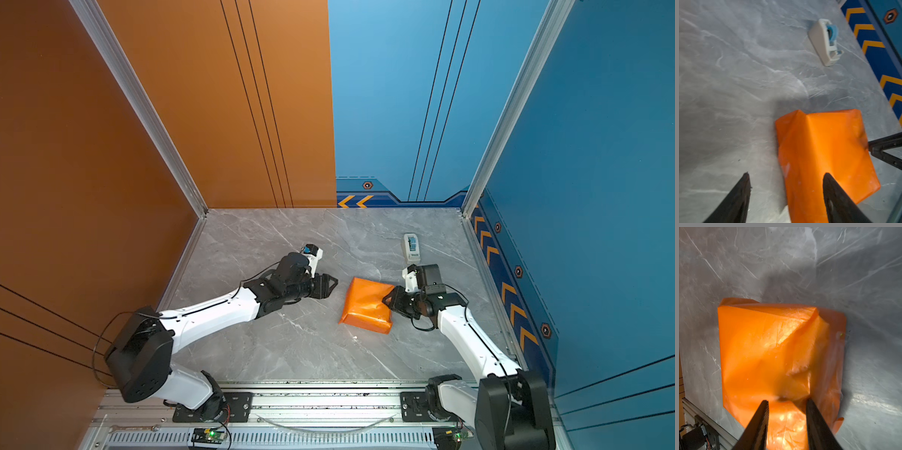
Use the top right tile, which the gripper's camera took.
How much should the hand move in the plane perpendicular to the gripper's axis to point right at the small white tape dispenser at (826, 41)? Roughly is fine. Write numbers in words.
Right eleven centimetres, then up nine centimetres.
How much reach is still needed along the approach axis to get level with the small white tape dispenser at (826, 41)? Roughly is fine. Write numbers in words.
Thirty-three centimetres.
